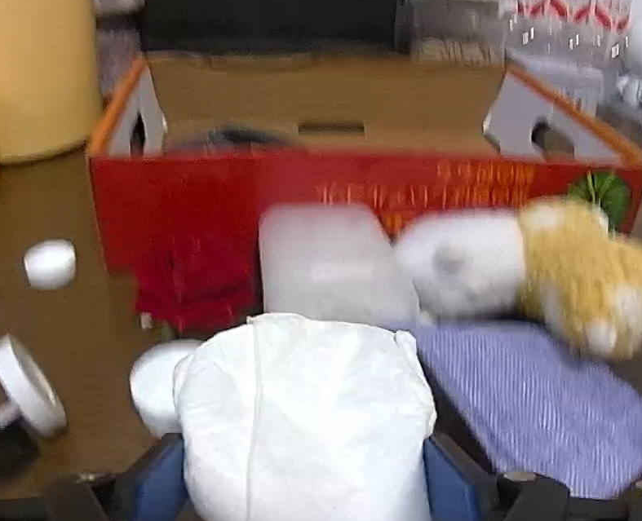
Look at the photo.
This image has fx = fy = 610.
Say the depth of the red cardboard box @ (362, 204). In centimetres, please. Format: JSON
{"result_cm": 31.9}
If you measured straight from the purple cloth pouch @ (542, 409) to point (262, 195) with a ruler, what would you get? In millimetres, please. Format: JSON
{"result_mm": 172}
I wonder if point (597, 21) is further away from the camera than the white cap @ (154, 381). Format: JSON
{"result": true}
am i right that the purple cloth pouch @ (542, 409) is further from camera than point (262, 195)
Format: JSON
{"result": false}
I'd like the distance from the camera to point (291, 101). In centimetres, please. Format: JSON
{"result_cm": 51.3}
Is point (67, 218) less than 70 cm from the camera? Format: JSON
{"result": true}
